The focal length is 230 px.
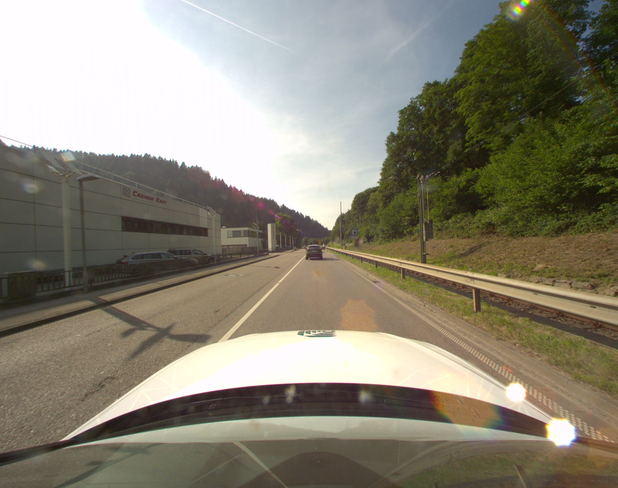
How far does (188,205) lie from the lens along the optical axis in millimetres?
28363

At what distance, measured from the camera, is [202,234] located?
32.7 meters

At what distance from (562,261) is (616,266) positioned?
2.06 m

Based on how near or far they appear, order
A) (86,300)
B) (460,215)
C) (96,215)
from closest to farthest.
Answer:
(86,300) < (96,215) < (460,215)

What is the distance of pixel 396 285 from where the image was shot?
785 centimetres

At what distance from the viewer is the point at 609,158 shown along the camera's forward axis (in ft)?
36.4

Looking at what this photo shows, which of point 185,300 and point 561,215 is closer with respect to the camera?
point 185,300

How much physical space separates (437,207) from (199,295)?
29172 millimetres

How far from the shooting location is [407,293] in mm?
6746

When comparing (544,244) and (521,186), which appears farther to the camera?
(521,186)

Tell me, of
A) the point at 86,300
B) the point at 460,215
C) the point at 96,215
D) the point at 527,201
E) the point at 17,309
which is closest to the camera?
the point at 17,309

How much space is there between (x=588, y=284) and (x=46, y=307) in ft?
54.6

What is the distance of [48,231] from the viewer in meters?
13.5

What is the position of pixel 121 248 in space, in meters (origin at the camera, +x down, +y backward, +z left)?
(0.46, -18.82, 15.58)

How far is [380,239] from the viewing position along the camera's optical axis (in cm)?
4929

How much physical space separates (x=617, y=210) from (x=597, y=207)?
28.1 inches

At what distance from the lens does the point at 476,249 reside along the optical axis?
1762cm

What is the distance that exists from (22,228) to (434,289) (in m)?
19.8

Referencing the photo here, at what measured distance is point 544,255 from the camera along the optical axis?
1173 centimetres

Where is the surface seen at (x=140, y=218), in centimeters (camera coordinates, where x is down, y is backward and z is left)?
(-214, -2091, 1567)

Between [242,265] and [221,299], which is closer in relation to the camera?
[221,299]

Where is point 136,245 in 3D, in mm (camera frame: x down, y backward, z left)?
(252, -20387, 15565)

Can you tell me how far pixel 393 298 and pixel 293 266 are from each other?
10917mm
